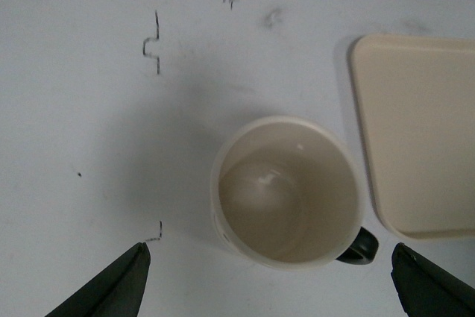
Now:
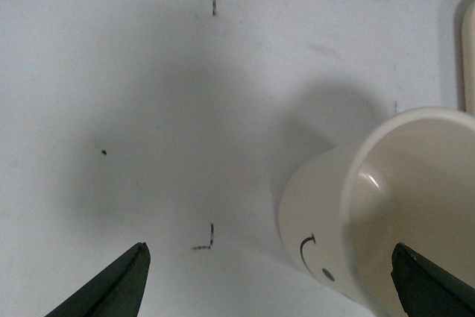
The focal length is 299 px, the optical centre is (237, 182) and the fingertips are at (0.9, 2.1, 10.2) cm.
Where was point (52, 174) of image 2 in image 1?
[42, 193]
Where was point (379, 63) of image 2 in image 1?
[288, 93]
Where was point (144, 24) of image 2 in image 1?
[108, 85]
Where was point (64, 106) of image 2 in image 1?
[51, 144]
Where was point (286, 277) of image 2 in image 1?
[222, 258]
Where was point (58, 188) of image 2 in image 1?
[46, 202]
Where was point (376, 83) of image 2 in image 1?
[286, 108]
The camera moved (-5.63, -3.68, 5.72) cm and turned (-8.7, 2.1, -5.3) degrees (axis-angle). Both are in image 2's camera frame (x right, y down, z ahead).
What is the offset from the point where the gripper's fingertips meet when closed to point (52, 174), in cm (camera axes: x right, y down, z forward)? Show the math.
Same point in image 1: (42, 193)
Lens distortion: small
With the camera's turn undone = (42, 193) rotated by (8.7, -2.1, 5.3) degrees = (26, 128)
Disparity in y = 128 - 174 = -46 px
Pixels from centre = 128 - 182 = -54 px
Depth = (focal length * move down - pixels from centre * move ahead) / disparity = (299 * (-3.68) - (-54) * 5.72) / (-46) = (-1100.32 - (-308.88)) / (-46) = -791.44 / (-46) = 17.2 cm
Right of the camera ~ -10.8 cm
Down from the camera ~ -0.4 cm
Offset = (right, down, depth) - fingertips = (-10.8, -0.4, 17.2) - (0.9, 2.1, 10.2) = (-11.7, -2.5, 7.0) cm
Would closing now pinch that exact spot? no
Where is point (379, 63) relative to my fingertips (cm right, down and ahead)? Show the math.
Same point in image 1: (288, 93)
Lens distortion: small
With the camera's turn undone = (288, 93) rotated by (8.7, -2.1, 5.3) degrees = (290, 47)
Disparity in x = 290 - 379 = -89 px
Pixels from centre = 290 - 237 = 53 px
Depth = (focal length * move right - pixels from centre * move ahead) / disparity = (299 * (-5.63) - 53 * 5.72) / (-89) = (-1683.37 - 303.16) / (-89) = -1986.53 / (-89) = 22.3 cm
Right of the camera ~ 10.7 cm
Down from the camera ~ -8.9 cm
Offset = (right, down, depth) - fingertips = (10.7, -8.9, 22.3) - (0.9, 2.1, 10.2) = (9.8, -11.0, 12.1) cm
Would closing now pinch that exact spot? no
